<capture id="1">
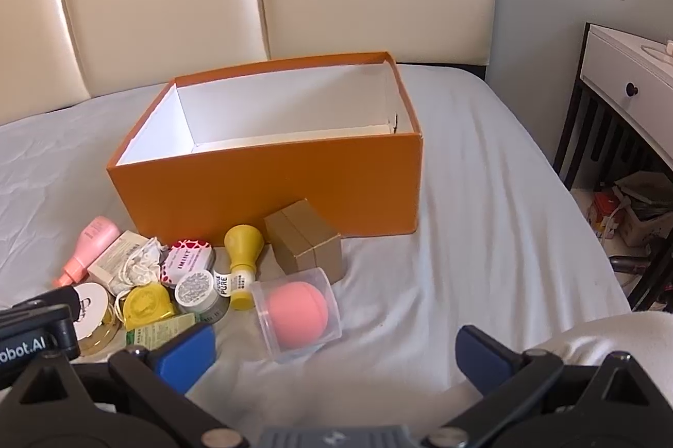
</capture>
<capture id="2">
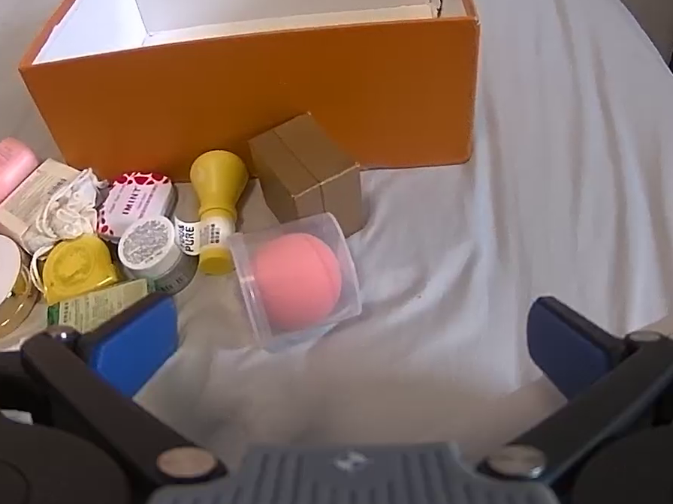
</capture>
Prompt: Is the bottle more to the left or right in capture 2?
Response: Left.

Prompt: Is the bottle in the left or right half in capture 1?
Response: Left.

